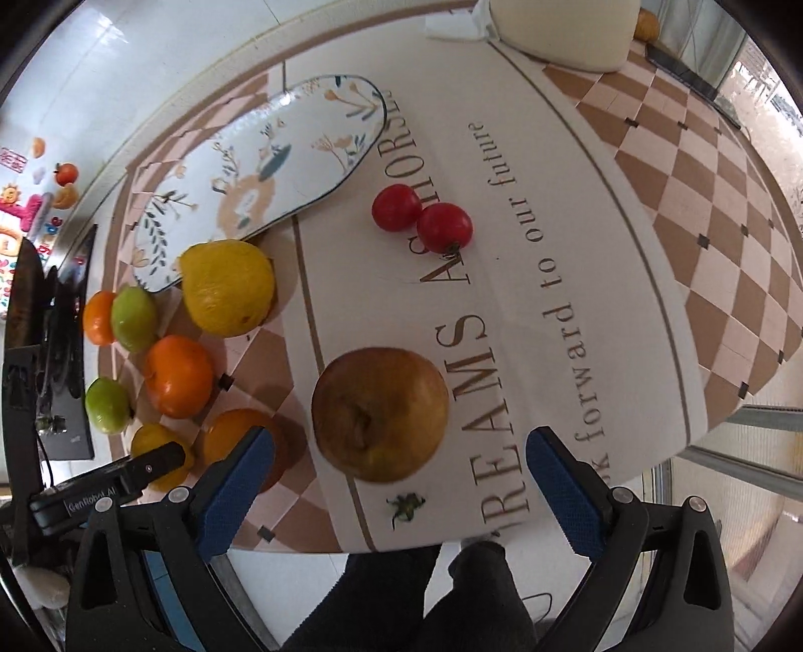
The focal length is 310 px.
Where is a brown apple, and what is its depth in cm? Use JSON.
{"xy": [380, 403], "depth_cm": 12.4}
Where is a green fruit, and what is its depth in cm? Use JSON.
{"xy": [135, 318], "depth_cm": 19.5}
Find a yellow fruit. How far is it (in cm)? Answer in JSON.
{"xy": [230, 281], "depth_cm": 15.3}
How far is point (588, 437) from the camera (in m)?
0.151
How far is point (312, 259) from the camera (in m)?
0.201
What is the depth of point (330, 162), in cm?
19.9
